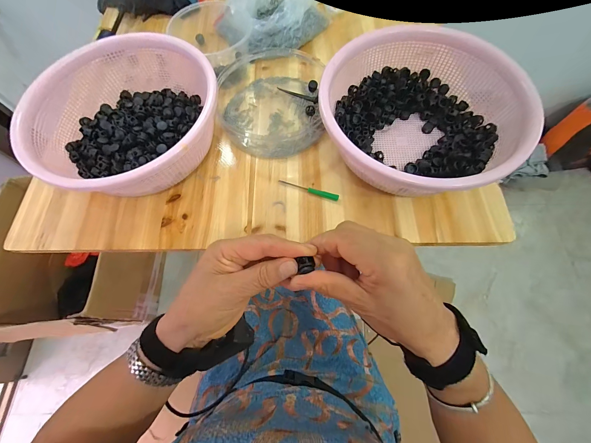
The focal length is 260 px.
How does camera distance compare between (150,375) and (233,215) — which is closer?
(150,375)

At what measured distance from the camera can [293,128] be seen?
1.498 ft

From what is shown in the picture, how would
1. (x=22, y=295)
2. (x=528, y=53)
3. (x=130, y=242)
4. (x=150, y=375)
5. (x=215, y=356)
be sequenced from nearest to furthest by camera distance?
(x=150, y=375), (x=215, y=356), (x=130, y=242), (x=22, y=295), (x=528, y=53)

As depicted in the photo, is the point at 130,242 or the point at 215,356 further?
the point at 130,242

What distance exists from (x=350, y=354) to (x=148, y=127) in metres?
0.54

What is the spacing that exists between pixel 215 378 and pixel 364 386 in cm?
27.0

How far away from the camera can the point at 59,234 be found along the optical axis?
1.350ft

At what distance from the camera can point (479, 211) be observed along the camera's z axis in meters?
0.39

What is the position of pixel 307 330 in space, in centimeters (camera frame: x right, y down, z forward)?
(2.5, 24.3, 58.7)

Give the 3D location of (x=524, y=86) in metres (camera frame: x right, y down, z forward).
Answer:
(0.281, -0.166, 0.322)

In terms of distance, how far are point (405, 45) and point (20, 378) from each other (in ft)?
5.65

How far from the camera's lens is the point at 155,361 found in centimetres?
23.1

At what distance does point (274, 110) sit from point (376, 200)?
9.79 inches

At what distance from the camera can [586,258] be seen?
112.2 cm

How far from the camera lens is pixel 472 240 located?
1.236ft

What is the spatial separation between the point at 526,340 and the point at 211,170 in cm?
130.9

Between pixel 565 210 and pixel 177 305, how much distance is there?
1612 mm

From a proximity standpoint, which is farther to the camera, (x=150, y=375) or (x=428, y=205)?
(x=428, y=205)

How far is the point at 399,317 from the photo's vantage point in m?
0.19

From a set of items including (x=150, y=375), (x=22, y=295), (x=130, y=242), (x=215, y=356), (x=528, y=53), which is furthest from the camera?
(x=528, y=53)

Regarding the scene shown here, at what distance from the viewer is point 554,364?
95.3cm

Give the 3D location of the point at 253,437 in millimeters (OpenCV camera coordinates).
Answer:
(-36, 184, 223)

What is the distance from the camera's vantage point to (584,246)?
1138 millimetres
